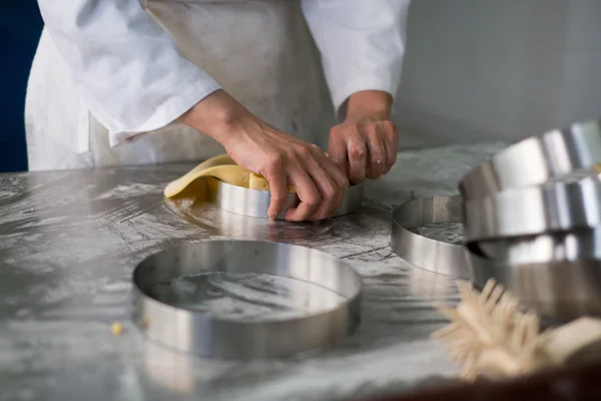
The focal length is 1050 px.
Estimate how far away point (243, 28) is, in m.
1.49
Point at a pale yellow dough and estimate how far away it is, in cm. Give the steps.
Position in the image: (220, 173)
Edge pixels: (167, 184), (290, 185)
Size in the image = sqrt((290 - 167)^2 + (185 - 184)^2) = 123 px
Actual size: about 14.8 cm
Depth = focal length * actual size / size in the image = 1050 * 14.8 / 123 = 126.3 cm
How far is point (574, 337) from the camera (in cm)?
83.9
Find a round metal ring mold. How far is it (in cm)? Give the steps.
Position in the image: (246, 332)
Edge pixels: (134, 300), (359, 302)
Size in the image = sqrt((359 - 134)^2 + (302 - 300)^2) = 225 px
Actual size: about 19.5 cm
Depth = focal length * actual size / size in the image = 1050 * 19.5 / 225 = 91.0 cm
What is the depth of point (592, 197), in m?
0.97
